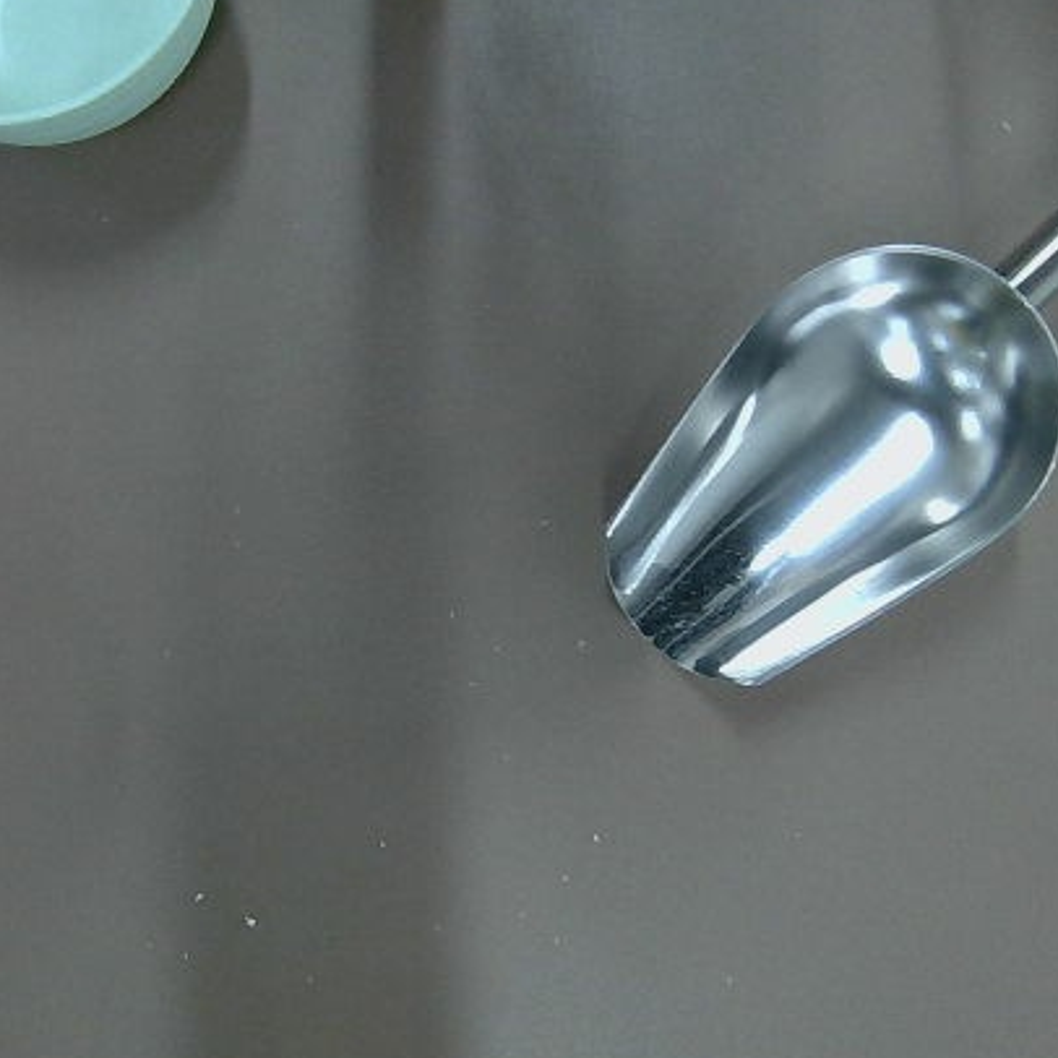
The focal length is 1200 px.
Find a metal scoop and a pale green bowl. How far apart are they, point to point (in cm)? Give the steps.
Metal scoop: at (874, 433), depth ≈ 37.7 cm
Pale green bowl: at (6, 56), depth ≈ 42.5 cm
Offset in the image plane ≈ 32.1 cm
Depth offset = 42.5 − 37.7 = 4.8 cm
Distance = √(offset in the image plane² + depth offset²) = √(32.1² + 4.8²) = 32.5 cm
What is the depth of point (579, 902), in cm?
39.3
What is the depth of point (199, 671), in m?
0.41
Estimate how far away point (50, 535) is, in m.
0.42
